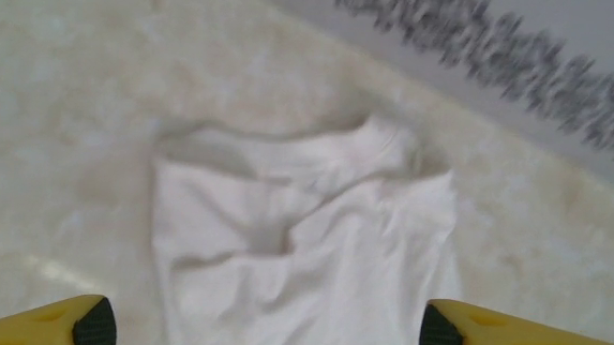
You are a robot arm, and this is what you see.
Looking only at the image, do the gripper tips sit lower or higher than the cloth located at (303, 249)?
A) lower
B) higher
A)
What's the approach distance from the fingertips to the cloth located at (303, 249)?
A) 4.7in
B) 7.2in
B)
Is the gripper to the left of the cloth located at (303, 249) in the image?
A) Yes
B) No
A)
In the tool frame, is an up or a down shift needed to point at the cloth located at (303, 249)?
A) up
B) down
B)
